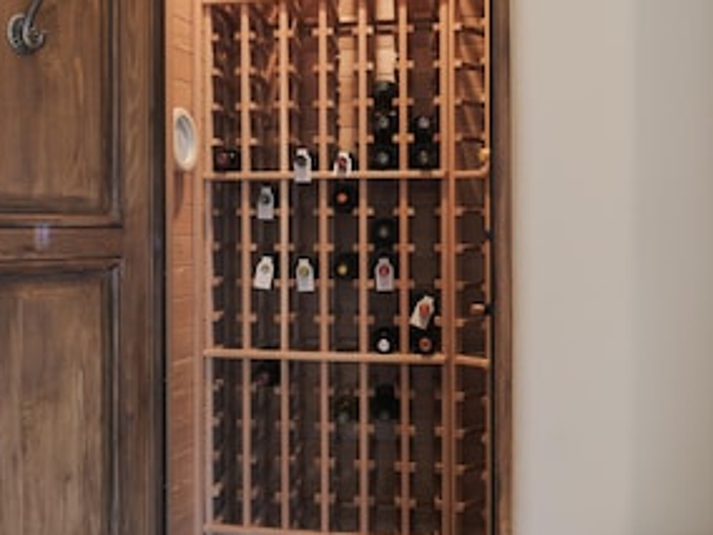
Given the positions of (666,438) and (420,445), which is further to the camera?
(420,445)

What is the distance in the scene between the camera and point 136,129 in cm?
171

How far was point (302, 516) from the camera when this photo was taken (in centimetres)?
265

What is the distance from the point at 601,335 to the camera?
1.55m

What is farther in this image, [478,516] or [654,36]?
[478,516]

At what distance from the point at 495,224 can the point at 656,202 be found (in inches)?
9.9

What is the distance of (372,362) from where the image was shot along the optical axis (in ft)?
8.48

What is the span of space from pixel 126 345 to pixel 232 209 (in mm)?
994

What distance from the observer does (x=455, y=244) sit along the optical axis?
2.52 metres

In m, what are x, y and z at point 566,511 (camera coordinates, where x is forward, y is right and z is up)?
(1.58, 0.34, -0.40)

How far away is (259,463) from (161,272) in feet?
3.21

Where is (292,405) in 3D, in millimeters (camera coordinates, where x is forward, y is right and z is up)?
(2650, -195, -405)

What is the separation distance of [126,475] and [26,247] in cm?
51

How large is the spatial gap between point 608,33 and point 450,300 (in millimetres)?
1082

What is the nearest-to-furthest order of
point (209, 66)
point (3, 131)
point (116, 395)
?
point (3, 131) < point (116, 395) < point (209, 66)

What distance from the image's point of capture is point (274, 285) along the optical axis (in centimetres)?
259

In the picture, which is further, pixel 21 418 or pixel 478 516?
pixel 478 516

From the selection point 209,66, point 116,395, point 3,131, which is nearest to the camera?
point 3,131

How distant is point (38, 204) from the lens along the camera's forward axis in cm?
150

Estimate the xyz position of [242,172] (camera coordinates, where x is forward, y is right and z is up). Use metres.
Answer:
(2.51, -0.33, 0.27)

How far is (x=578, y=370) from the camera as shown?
156 cm

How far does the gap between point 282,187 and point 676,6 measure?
127 centimetres

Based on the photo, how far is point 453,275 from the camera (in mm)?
2510
